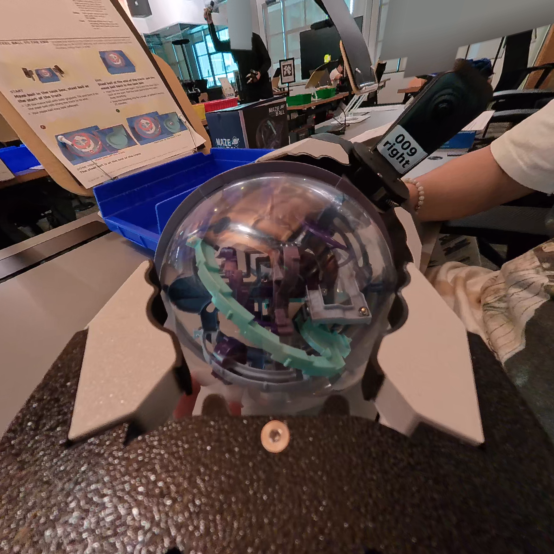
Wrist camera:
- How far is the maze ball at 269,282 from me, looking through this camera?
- 4.5 inches
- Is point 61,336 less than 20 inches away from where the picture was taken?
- Yes
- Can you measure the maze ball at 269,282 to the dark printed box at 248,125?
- 25.1 inches
